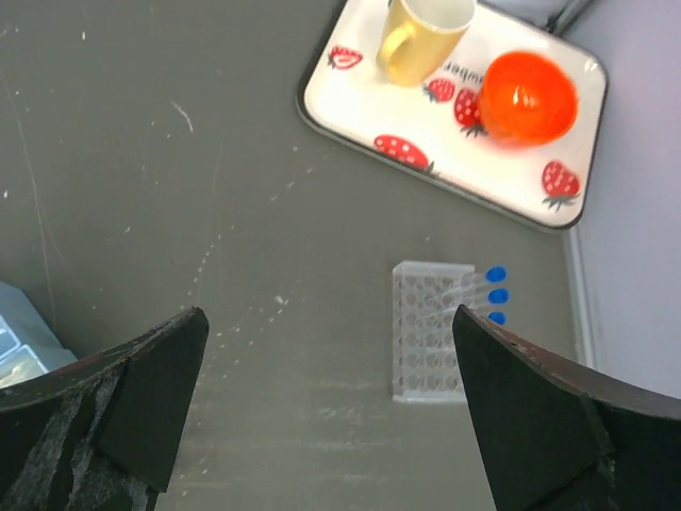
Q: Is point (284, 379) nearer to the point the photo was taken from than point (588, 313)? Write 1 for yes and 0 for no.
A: 1
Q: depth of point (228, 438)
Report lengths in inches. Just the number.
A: 14.7
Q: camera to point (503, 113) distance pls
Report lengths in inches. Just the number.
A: 18.6
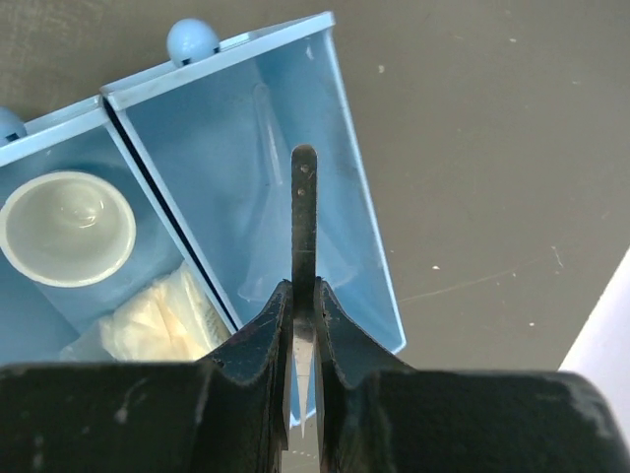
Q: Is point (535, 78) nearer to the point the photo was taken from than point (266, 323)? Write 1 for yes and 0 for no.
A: 0
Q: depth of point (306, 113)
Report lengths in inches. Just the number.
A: 6.7
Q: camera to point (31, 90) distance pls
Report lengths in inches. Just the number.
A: 6.2
